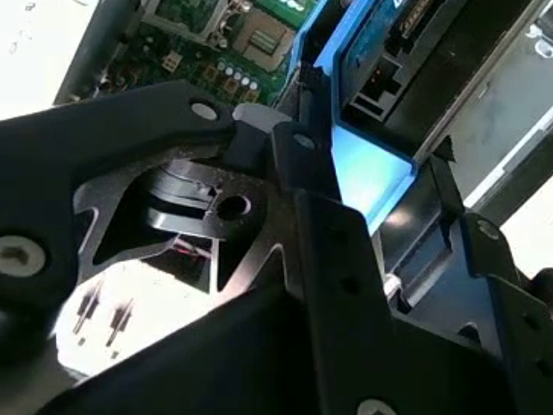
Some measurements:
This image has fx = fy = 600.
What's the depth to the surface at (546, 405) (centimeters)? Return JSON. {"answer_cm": 7.8}
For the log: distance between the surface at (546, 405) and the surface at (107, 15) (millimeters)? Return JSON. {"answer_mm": 343}
